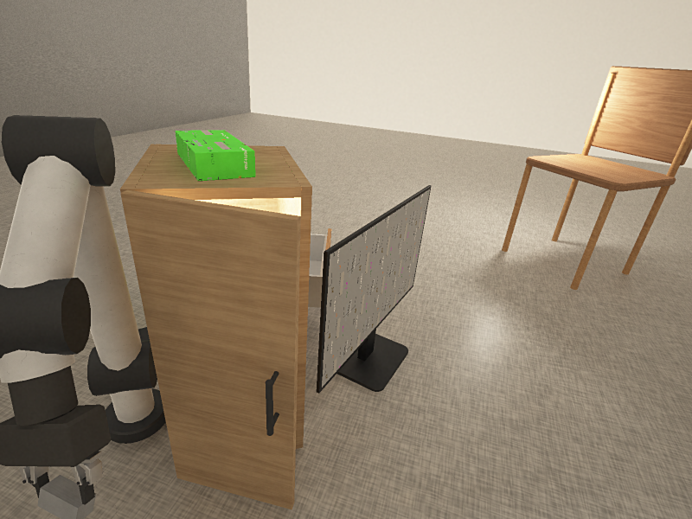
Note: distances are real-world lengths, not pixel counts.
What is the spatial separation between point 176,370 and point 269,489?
0.993ft

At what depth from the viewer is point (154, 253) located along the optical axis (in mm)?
550

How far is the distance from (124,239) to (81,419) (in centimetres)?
143.0

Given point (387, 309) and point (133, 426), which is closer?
point (133, 426)

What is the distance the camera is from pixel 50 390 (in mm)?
498

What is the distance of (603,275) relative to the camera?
1772mm

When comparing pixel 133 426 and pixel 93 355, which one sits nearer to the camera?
pixel 93 355

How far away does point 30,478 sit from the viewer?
53.3 centimetres

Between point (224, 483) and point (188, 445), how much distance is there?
11.2 centimetres

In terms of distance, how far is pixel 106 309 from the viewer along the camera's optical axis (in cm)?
71.4

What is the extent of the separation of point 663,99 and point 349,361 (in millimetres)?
1655

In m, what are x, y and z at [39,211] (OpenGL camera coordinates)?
(-0.413, 0.065, -0.523)

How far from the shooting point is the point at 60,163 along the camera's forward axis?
554 millimetres

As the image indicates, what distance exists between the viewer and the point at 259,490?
0.750 metres

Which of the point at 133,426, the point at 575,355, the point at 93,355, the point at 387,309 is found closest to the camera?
the point at 93,355

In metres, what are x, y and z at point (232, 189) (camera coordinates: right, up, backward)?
(-0.167, 0.103, -0.569)

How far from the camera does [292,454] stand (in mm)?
680

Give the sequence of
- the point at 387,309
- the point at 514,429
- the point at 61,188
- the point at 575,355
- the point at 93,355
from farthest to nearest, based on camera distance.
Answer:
1. the point at 575,355
2. the point at 387,309
3. the point at 514,429
4. the point at 93,355
5. the point at 61,188

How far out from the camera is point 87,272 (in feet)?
2.187

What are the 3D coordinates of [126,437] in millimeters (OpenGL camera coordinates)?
(-477, -387, -844)

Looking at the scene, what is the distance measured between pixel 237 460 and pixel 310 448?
0.678 feet

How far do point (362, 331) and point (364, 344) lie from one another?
0.119m

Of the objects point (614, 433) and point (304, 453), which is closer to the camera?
point (304, 453)
